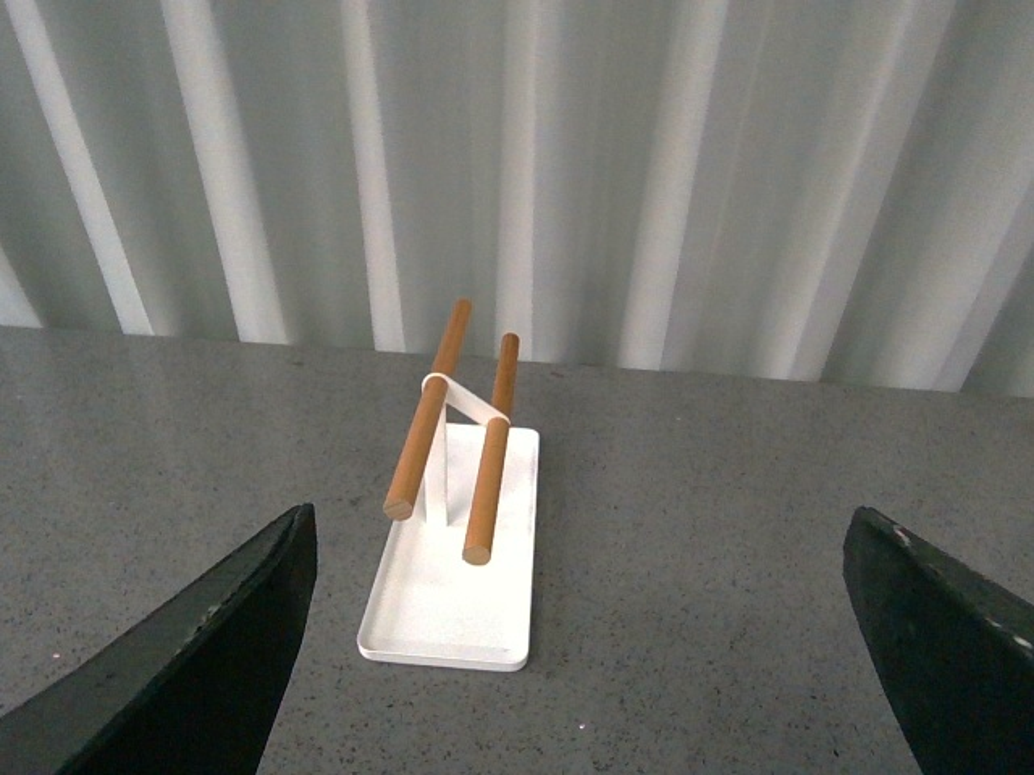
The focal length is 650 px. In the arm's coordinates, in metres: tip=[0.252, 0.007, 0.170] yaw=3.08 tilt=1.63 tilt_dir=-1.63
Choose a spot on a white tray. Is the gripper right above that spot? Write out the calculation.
White tray: pixel (443, 612)
Where the gripper would land: below the image
Gap right in the image: about -0.052 m
Gap up in the image: about 0.237 m
Image right, in the arm's axes = (cos(yaw), sin(yaw)) = (cos(3.08), sin(3.08)) = (-0.998, 0.062)
Image up, in the arm's axes = (-sin(yaw), cos(yaw)) = (-0.062, -0.998)
Move = gap right * image right + gap up * image up = -0.052 * (-0.998, 0.062) + 0.237 * (-0.062, -0.998) = (0.037, -0.240) m
Target = tip + move = (0.252, 0.007) + (0.037, -0.240) = (0.289, -0.233) m
Length of the move = sqrt(0.037^2 + (-0.240)^2) = 0.243 m
Lined up (within 0.02 m)? 0.243 >= 0.02, so no
